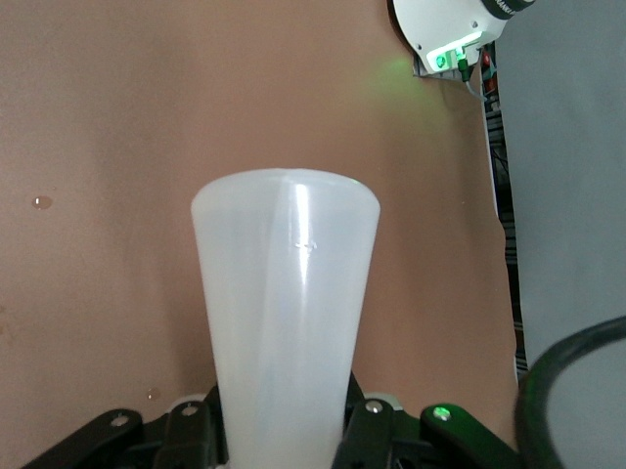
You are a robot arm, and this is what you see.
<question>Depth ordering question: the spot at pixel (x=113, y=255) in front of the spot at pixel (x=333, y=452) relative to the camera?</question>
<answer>No</answer>
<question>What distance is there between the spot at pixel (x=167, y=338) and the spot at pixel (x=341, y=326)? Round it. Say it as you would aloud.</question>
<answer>Twenty-five centimetres</answer>
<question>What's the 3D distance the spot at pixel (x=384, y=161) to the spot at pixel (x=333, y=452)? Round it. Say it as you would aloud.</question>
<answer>Forty-four centimetres</answer>
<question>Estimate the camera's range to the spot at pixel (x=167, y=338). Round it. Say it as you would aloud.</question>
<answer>Thirty-three centimetres</answer>
